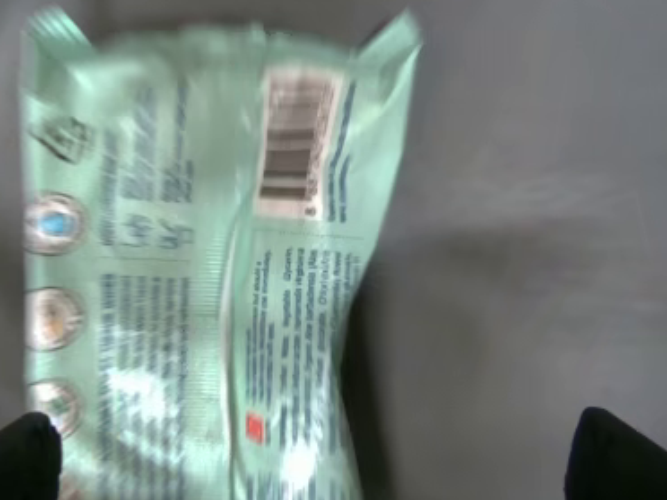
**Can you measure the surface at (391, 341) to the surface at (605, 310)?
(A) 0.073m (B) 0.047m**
(B) 0.047m

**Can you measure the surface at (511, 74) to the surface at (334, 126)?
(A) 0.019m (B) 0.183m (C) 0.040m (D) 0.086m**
(C) 0.040m

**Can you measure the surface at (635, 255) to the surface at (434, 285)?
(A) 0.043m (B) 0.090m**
(A) 0.043m

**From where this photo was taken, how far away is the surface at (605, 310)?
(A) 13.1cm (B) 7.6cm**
(A) 13.1cm

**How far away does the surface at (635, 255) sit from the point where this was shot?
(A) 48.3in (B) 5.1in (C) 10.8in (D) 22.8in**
(B) 5.1in

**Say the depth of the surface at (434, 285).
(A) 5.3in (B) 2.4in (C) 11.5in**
(A) 5.3in

